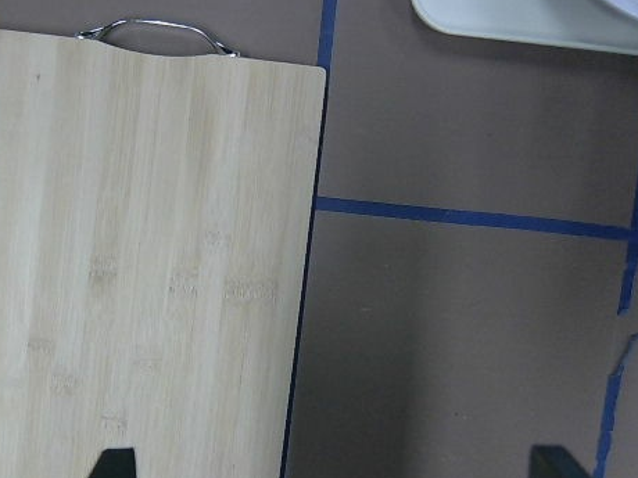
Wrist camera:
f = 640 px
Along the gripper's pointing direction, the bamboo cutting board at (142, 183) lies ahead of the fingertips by 300 mm.
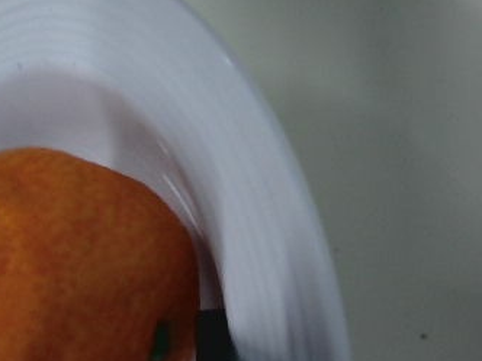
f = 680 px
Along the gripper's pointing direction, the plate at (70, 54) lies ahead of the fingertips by 11 mm.
